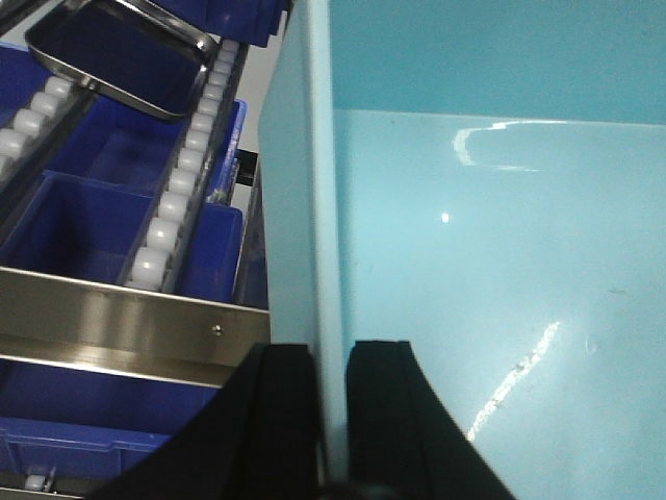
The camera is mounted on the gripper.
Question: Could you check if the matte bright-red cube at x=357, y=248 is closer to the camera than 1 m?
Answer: The camera can't see the matte bright-red cube from here.

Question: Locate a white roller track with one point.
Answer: x=182, y=188

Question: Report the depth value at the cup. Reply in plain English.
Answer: I can't see the cup here.

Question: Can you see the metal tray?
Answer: yes

